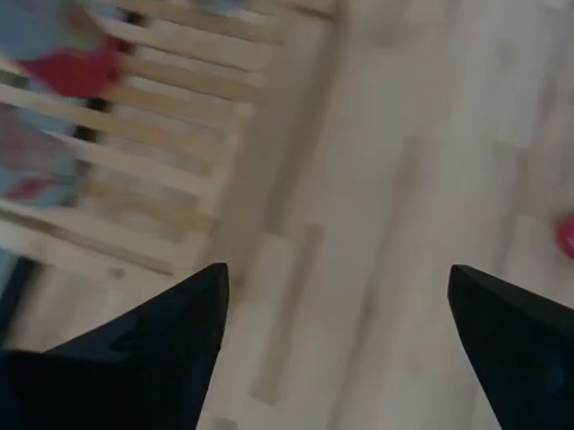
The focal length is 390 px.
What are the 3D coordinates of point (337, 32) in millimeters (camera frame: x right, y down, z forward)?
(66, -234, 495)

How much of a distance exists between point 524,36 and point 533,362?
52.7 centimetres

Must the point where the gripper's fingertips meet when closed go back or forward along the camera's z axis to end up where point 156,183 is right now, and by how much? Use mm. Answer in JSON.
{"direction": "forward", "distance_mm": 193}

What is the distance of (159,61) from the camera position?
32.5 cm

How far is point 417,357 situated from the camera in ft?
1.332

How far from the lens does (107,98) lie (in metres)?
0.322

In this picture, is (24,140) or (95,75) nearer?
(24,140)

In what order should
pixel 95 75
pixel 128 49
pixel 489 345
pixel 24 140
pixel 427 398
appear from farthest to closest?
pixel 427 398 → pixel 128 49 → pixel 95 75 → pixel 24 140 → pixel 489 345

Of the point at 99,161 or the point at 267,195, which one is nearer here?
the point at 99,161

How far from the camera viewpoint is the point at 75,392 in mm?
46

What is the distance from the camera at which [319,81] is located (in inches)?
19.06

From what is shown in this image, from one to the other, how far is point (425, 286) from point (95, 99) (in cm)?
36.7

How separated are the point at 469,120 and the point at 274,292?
1.009 feet

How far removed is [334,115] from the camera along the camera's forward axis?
0.473 metres

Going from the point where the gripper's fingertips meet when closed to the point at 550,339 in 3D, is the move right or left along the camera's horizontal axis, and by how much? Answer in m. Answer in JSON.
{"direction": "right", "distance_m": 0.031}

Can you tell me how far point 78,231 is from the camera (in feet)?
0.990

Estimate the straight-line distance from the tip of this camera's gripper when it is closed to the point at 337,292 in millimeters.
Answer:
332

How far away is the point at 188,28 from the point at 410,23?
0.301 m

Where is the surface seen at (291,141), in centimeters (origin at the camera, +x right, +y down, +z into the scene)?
(0.6, -8.9, 47.3)

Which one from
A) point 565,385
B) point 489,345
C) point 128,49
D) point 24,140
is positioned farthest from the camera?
point 128,49

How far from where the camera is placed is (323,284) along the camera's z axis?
0.434 metres

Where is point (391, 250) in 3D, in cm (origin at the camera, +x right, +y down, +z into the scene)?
(11.9, 4.0, 43.2)

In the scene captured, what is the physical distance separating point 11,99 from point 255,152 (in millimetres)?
239

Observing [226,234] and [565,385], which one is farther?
[226,234]

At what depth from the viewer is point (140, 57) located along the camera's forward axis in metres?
0.326

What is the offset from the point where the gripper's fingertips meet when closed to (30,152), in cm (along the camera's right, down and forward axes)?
(-18.3, -6.1, 15.2)
